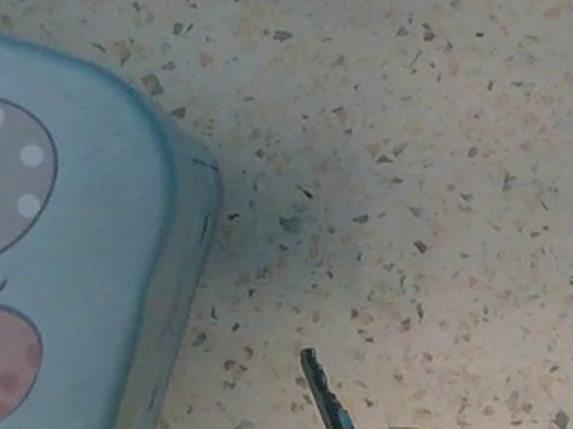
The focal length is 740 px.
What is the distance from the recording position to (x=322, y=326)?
156 millimetres

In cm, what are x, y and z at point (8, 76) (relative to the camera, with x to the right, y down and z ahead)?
(-2.8, -1.4, 7.9)

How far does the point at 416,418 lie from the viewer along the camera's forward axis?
156mm

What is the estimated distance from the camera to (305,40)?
154 mm

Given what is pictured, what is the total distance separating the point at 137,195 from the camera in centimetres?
7.9

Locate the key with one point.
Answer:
[320, 394]

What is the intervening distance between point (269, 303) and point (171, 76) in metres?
0.051

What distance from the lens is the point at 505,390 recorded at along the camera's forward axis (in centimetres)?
15.5

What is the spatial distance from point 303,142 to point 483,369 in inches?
2.42

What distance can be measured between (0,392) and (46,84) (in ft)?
0.106

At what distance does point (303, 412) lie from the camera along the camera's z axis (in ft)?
0.512

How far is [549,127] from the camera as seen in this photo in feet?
0.503

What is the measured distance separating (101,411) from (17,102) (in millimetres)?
33

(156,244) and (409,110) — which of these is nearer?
(156,244)

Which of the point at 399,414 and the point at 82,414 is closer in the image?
the point at 82,414

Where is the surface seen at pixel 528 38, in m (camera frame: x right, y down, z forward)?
(0.052, -0.038, 0.153)

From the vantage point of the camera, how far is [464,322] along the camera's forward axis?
0.508 feet
